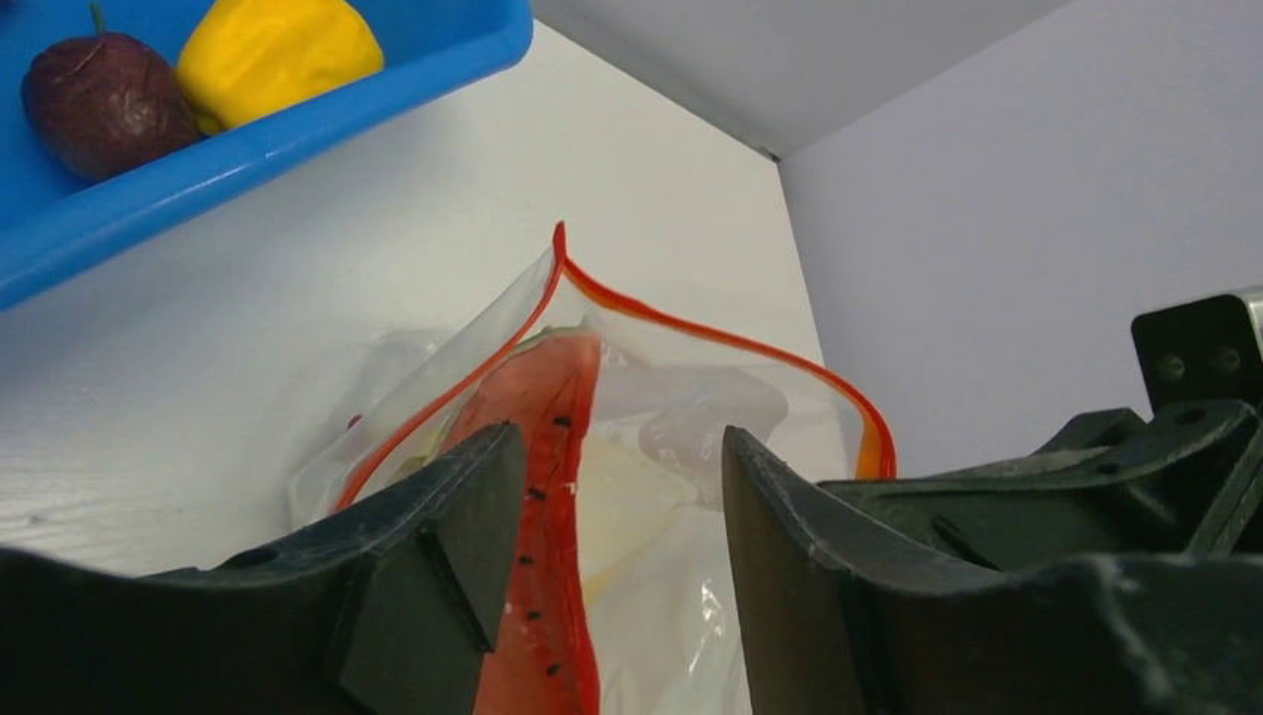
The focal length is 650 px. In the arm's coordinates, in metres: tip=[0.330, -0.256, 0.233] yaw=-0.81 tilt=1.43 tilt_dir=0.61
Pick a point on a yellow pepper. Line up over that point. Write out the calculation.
Yellow pepper: at (274, 51)
Going straight down, the gripper lands at: (276, 556)
Error right in the picture ≈ -0.077 m
Error up in the picture ≈ 0.207 m
Picture right, in the arm's axes = (cos(yaw), sin(yaw)) = (cos(-0.81), sin(-0.81)) = (0.689, -0.724)
Picture up, in the arm's axes = (-sin(yaw), cos(yaw)) = (0.724, 0.689)
Move = error right * picture right + error up * picture up = -0.077 * (0.689, -0.724) + 0.207 * (0.724, 0.689) = (0.097, 0.198) m
New position = tip + move = (0.330, -0.256) + (0.097, 0.198) = (0.427, -0.058) m
Length of the move = sqrt(0.097^2 + 0.198^2) = 0.220 m
Lined up before the move (within 0.02 m)? 0.220 >= 0.02, so no
